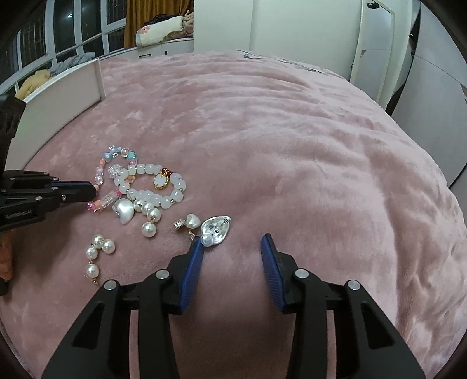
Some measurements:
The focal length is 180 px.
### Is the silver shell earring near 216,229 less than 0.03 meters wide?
yes

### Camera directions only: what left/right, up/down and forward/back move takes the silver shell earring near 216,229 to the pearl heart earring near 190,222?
0.019 meters left, 0.004 meters up, 0.002 meters forward

